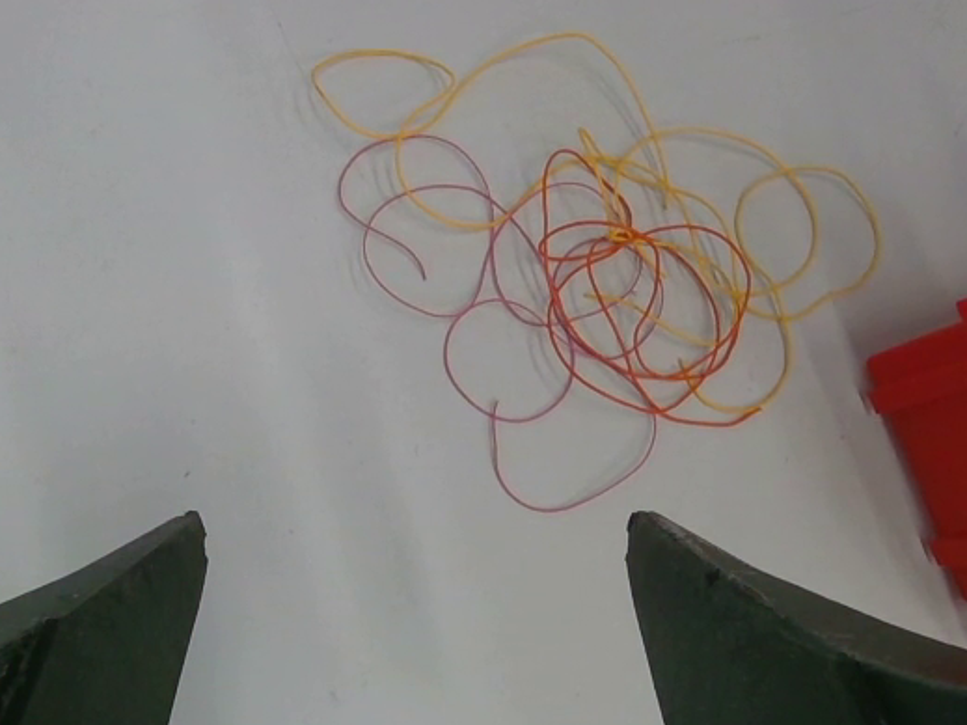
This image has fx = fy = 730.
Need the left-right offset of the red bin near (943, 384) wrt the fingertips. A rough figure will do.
right: 27 centimetres
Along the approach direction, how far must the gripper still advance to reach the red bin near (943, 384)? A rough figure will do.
17 centimetres
